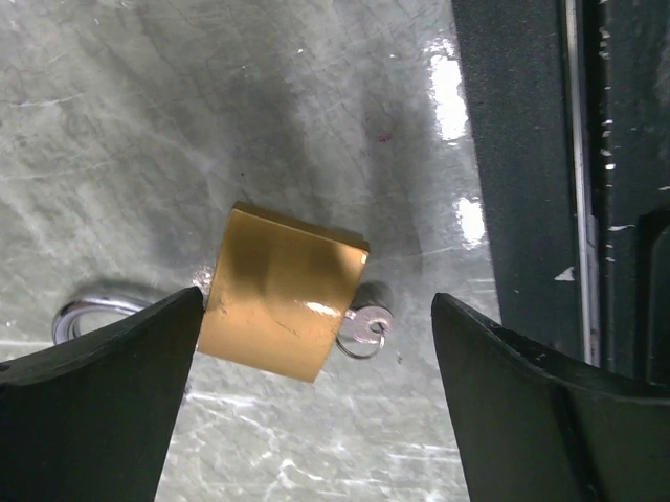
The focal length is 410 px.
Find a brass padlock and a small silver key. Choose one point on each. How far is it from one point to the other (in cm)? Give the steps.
Brass padlock: at (280, 291), depth ~ 14.9 cm
Small silver key: at (367, 325), depth ~ 16.5 cm
Offset in the image plane ~ 3.7 cm
Depth offset = 16.5 - 14.9 = 1.6 cm
Straight-line distance = sqrt(offset in the image plane**2 + depth offset**2) = sqrt(3.7**2 + 1.6**2) = 4.0 cm
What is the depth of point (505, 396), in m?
0.086
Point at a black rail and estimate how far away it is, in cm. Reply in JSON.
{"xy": [545, 156], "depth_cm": 14.3}
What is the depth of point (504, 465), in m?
0.086
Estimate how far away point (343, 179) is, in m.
0.146
